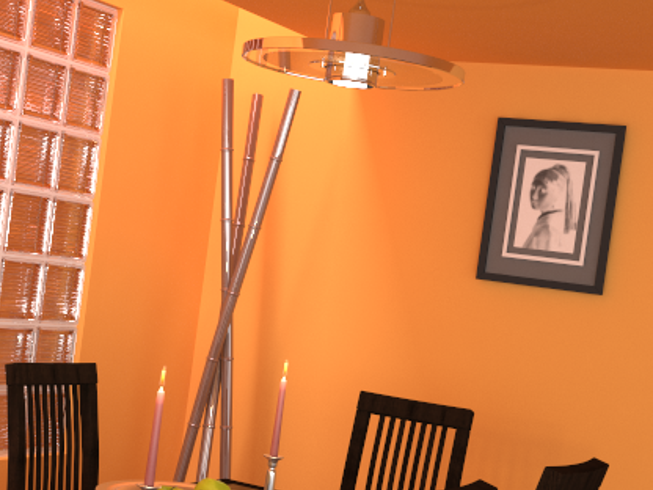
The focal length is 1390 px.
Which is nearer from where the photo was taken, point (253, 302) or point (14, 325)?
point (14, 325)

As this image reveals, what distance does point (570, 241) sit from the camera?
150 inches

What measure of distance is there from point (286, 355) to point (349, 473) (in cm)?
96

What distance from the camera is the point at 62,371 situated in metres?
3.01

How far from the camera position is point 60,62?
366 centimetres

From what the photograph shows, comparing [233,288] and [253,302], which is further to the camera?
[253,302]

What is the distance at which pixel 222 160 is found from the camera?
3.97m

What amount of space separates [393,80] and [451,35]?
0.85m

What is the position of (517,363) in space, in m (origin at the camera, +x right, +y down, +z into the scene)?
(0.53, 0.33, 3.88)

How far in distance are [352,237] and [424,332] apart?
0.36 metres

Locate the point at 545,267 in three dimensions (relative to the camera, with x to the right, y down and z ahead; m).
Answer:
(0.60, 0.06, 3.85)

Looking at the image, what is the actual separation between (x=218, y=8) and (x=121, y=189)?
0.71 m

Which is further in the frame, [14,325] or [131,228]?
[131,228]

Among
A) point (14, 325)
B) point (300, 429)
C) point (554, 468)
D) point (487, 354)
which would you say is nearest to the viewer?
point (554, 468)

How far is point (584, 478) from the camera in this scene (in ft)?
7.89

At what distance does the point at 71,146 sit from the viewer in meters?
3.75

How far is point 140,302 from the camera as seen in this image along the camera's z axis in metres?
4.08

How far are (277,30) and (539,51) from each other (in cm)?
96

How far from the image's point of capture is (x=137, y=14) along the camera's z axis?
3.92 meters

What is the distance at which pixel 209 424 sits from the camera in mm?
3975

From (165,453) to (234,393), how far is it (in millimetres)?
285

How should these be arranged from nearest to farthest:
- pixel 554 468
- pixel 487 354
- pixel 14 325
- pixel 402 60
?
pixel 554 468 < pixel 402 60 < pixel 14 325 < pixel 487 354

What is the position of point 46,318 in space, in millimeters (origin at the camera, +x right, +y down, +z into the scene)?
(-757, 197, 3726)
